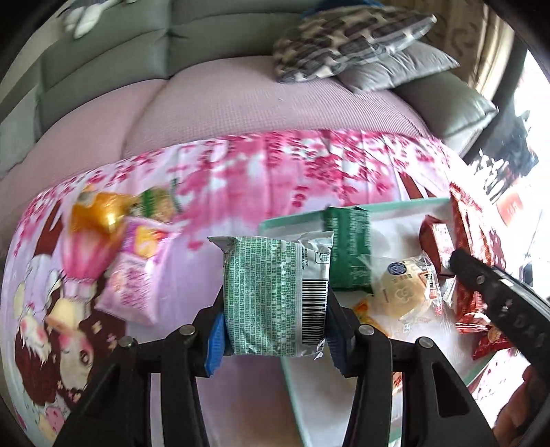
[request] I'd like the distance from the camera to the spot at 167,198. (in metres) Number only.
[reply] 0.213
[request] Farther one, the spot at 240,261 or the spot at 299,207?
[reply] spot at 299,207
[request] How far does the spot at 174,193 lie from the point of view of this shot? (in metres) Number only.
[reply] 0.238
